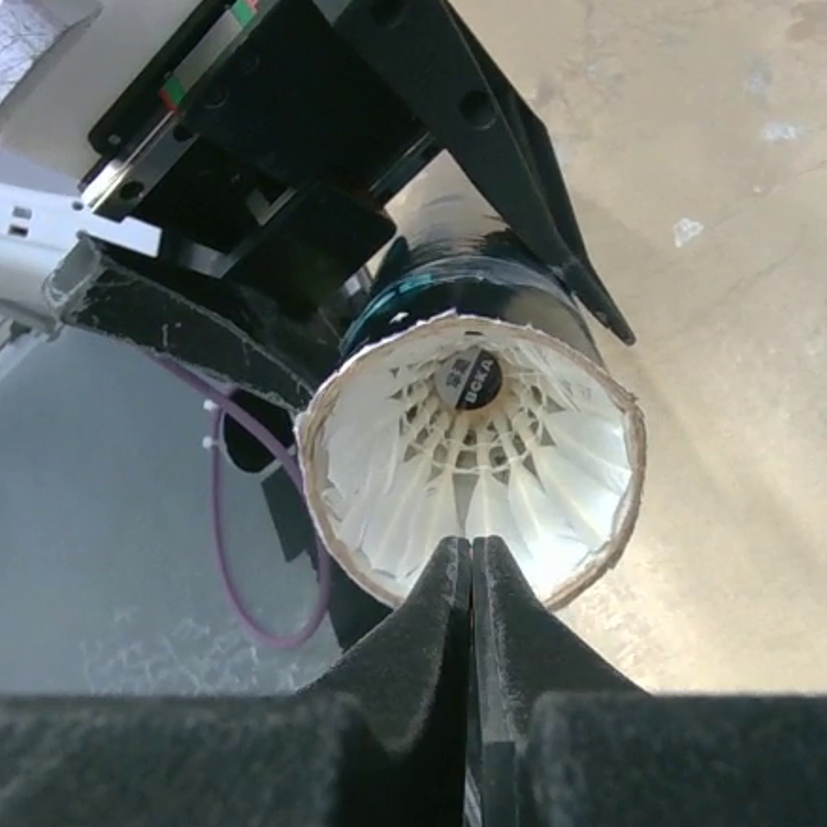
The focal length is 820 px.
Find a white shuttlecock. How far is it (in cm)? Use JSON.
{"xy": [473, 441], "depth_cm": 19.5}
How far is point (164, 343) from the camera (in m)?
0.211
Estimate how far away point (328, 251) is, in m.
0.251
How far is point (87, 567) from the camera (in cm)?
64.4
